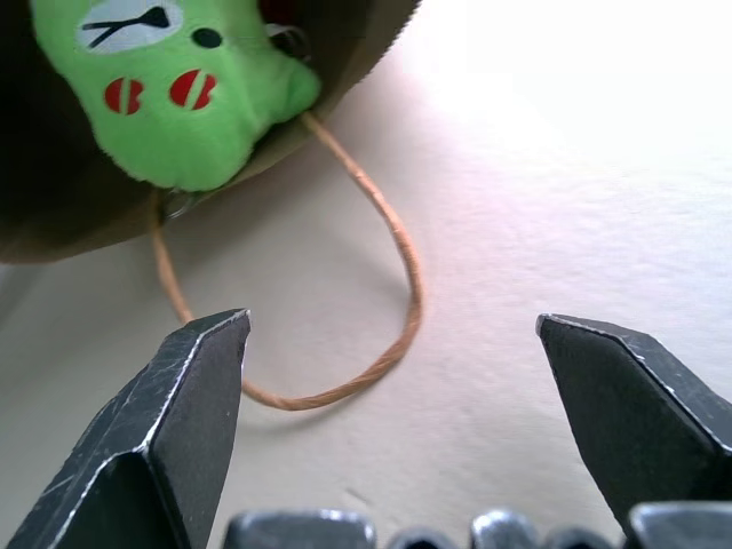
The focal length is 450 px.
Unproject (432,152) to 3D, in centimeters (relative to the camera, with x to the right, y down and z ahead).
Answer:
(2.8, -4.7, 17.4)

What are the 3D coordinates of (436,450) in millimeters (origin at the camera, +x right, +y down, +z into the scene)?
(22, 50, 128)

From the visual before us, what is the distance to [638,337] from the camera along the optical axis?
0.078 metres

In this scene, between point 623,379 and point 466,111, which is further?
point 466,111

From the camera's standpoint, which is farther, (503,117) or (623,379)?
(503,117)

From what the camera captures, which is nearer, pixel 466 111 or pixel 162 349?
pixel 162 349

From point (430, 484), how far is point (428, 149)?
119mm

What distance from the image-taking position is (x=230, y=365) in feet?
0.292

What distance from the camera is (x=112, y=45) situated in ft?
0.487

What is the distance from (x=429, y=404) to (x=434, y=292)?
3.6 centimetres

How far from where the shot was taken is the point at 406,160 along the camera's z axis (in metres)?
0.177

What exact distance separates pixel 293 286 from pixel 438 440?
79 millimetres

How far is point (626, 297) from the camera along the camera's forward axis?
0.127 metres

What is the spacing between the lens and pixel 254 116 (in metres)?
0.165

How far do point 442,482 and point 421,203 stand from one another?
0.308ft

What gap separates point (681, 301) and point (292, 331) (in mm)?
121

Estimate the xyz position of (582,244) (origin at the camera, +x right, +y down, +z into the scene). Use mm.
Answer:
(69, -9, 139)

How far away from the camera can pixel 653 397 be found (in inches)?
2.64

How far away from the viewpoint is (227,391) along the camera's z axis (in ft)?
0.278

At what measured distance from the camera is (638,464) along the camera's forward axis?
71mm
